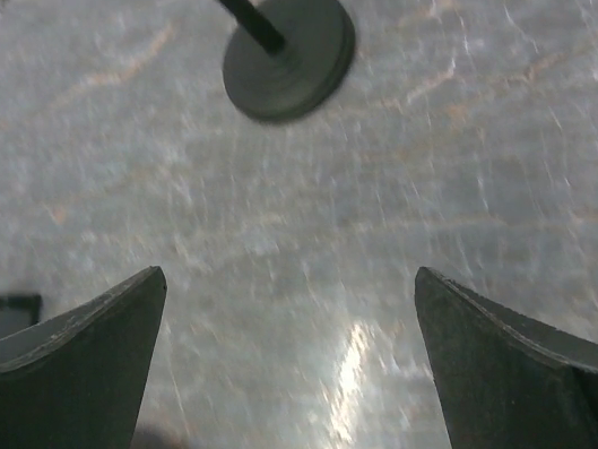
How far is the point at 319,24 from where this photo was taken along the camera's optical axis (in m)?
0.324

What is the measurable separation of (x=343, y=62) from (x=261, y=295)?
17.8 cm

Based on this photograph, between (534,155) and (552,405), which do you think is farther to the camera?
(534,155)

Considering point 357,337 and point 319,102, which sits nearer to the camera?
point 357,337

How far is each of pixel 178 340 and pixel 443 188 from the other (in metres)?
0.228

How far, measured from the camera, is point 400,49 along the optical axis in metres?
0.308

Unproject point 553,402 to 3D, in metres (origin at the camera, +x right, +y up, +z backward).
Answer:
(0.041, -0.029, -0.072)

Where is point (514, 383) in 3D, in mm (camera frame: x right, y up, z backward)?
(41, -30, -84)

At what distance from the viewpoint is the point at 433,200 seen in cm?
27.8

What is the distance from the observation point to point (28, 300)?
426 mm

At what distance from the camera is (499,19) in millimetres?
281

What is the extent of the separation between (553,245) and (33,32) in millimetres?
618

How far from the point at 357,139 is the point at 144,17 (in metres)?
0.289

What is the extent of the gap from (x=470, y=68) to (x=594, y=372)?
259 mm

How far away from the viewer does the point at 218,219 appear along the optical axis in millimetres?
352

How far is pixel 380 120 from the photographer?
1.000 ft

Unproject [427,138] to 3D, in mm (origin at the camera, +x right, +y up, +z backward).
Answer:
(84, 56, -287)

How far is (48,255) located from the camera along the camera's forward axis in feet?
1.449

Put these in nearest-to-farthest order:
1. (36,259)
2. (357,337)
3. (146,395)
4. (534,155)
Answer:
(534,155)
(357,337)
(146,395)
(36,259)

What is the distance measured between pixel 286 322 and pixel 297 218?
74 millimetres

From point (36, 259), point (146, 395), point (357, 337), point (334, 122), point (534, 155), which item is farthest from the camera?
point (36, 259)

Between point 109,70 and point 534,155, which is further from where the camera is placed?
point 109,70

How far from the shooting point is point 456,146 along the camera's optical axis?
27.8cm
